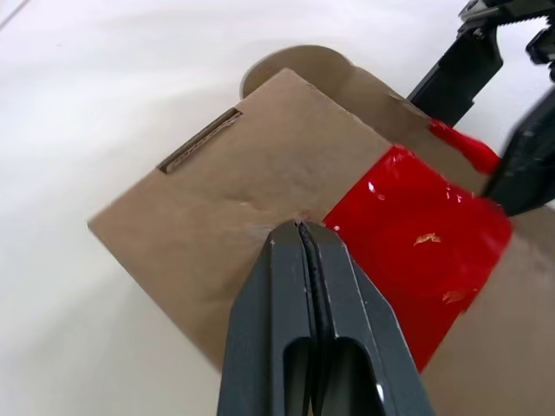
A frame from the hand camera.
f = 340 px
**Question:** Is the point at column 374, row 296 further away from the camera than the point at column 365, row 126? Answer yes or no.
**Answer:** No.

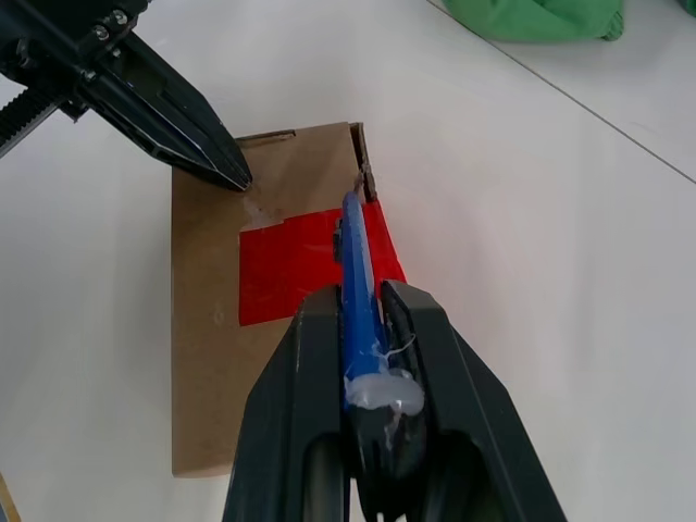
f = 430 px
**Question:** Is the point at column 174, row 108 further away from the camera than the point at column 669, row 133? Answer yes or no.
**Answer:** No.

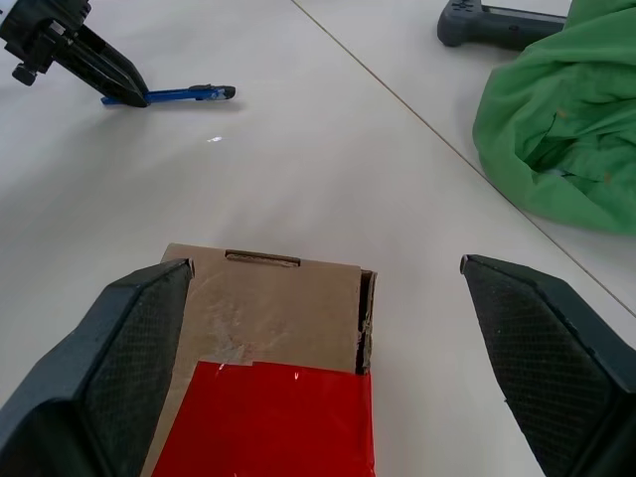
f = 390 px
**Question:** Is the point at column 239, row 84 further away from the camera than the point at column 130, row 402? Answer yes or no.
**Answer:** Yes.

